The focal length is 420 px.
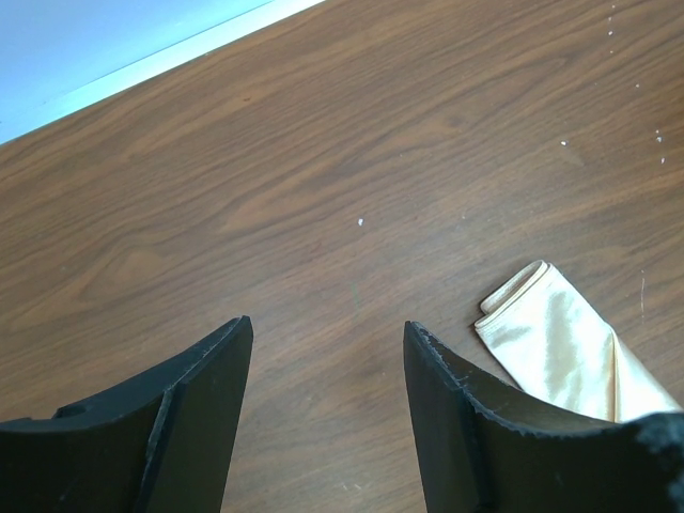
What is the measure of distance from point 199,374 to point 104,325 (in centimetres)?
31.8

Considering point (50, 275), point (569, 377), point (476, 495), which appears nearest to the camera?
point (476, 495)

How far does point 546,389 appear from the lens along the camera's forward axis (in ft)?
1.064

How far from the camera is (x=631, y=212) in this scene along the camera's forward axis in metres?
0.351

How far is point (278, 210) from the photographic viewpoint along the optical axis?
36.3 cm

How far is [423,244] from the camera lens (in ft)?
1.163

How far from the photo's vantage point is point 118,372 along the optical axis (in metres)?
0.351

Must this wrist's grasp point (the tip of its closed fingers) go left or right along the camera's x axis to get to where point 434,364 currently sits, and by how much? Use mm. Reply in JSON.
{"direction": "right", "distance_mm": 29}

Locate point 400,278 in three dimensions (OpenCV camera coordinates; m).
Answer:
(0.043, 0.016, 0.352)

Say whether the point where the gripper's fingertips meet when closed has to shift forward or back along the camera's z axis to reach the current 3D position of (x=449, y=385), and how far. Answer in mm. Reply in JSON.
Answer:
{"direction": "back", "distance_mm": 60}

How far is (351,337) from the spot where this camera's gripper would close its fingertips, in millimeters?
203

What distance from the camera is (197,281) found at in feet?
1.175

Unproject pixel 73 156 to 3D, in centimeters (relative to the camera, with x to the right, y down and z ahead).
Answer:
(-25.3, -9.5, 37.7)

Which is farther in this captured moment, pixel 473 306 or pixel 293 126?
pixel 293 126

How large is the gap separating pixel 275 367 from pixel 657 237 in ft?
1.115

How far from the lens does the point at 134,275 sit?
1.184 feet

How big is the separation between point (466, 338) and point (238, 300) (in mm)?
193

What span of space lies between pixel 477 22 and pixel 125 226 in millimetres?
367

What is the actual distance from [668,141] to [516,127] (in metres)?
0.131

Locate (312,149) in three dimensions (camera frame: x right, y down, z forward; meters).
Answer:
(-0.032, -0.098, 0.369)

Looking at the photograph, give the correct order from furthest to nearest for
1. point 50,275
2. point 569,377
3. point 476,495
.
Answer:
1. point 50,275
2. point 569,377
3. point 476,495

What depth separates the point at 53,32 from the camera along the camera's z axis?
1.071 feet

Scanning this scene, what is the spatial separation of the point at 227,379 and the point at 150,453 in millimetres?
45

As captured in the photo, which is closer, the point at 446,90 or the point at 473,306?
the point at 473,306

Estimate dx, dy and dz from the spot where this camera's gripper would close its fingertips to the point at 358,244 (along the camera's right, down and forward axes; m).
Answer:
(0.016, -0.038, 0.208)

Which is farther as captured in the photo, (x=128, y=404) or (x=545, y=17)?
(x=545, y=17)

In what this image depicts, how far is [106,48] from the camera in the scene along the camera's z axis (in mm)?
361
